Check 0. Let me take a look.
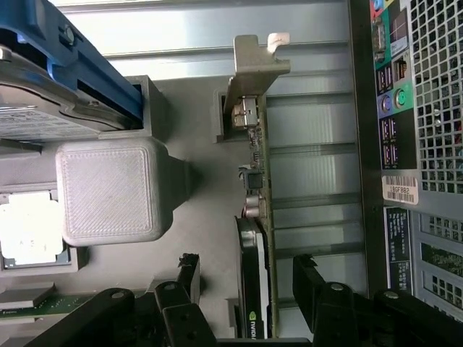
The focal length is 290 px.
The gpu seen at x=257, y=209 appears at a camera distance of one hundred forty-five millimetres.
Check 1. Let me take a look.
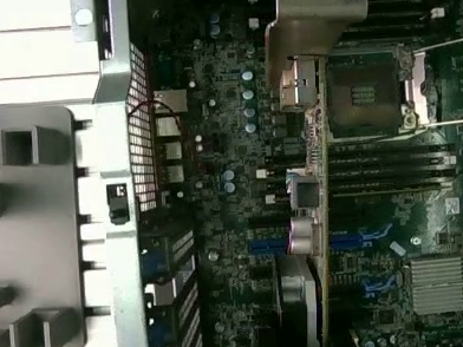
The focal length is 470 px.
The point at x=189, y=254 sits three hundred forty-three millimetres from the camera.
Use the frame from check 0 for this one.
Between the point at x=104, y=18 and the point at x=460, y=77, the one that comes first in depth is the point at x=460, y=77.
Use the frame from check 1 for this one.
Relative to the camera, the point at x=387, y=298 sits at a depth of three hundred sixty-six millimetres.
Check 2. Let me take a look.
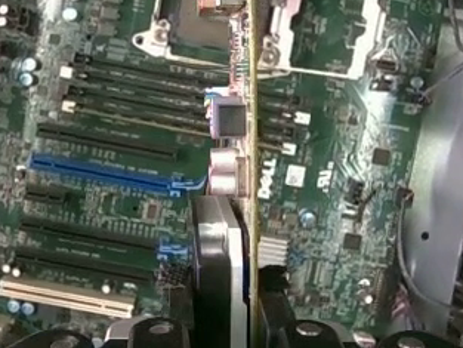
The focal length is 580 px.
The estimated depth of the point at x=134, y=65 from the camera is three hundred sixty-two millimetres.
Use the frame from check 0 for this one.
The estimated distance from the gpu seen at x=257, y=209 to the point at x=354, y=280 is one hundred thirty-two millimetres.
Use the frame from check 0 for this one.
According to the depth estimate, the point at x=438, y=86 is one hundred forty-seven millimetres from the camera.
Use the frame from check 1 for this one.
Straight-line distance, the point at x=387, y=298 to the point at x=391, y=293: five millimetres.
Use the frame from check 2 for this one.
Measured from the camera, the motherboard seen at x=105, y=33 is three hundred fifty-six millimetres away.
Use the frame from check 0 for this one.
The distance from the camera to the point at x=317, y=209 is two hundred twenty-two millimetres.
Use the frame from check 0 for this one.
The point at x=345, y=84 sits two hundred twenty millimetres from the camera.
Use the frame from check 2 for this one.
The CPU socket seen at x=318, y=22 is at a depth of three hundred seventy-two millimetres.
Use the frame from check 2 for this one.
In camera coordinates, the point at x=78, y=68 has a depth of three hundred fifty millimetres.
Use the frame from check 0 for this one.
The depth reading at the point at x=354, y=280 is two hundred twenty-three millimetres.
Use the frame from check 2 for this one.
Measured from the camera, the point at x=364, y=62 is three hundred twenty-eight millimetres away.
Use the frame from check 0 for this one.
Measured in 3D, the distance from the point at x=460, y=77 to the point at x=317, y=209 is one hundred twenty-one millimetres.
